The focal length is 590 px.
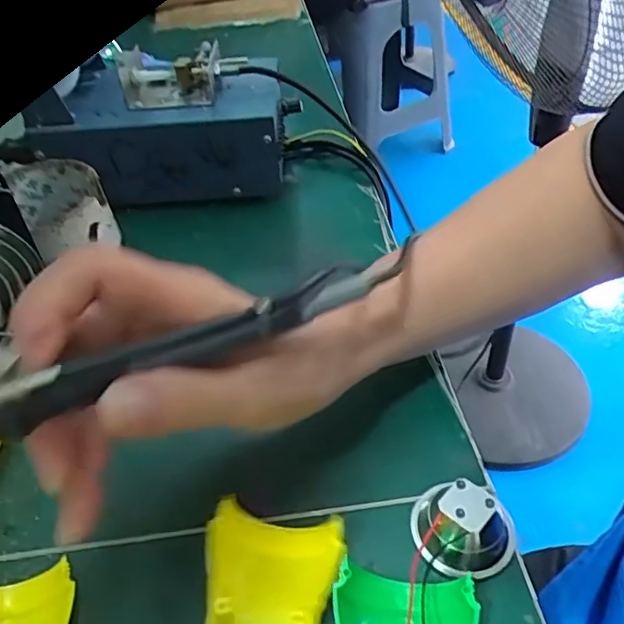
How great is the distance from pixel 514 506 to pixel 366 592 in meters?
0.947

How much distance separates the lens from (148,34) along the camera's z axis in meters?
0.727

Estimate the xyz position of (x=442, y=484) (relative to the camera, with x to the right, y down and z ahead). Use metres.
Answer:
(0.061, 0.081, 0.278)

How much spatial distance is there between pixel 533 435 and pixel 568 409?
0.321 ft

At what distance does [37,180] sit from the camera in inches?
15.91

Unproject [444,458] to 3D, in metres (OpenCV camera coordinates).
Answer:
(0.065, 0.072, 0.291)

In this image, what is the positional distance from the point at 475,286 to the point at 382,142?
5.015 ft

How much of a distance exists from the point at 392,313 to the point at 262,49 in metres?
0.607

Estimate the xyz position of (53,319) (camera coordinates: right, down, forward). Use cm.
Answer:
(-7.9, 0.2, 18.1)

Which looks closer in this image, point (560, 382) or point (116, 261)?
point (116, 261)

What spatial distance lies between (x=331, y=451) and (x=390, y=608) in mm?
82

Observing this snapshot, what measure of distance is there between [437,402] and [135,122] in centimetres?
27.4

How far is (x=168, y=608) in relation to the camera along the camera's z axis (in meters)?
0.248

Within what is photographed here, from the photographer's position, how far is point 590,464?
1.159 meters

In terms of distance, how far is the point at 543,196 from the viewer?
0.327 metres

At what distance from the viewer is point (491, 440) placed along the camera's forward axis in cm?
105.1

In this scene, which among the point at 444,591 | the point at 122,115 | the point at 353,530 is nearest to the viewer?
the point at 444,591

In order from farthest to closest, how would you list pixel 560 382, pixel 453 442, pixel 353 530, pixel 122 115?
pixel 560 382 → pixel 122 115 → pixel 453 442 → pixel 353 530

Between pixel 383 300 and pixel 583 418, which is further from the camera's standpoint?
pixel 583 418

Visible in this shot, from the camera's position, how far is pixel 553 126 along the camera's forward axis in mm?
834

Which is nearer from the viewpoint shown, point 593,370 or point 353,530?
point 353,530

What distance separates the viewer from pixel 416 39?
2.300 metres

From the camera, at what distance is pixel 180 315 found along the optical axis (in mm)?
210
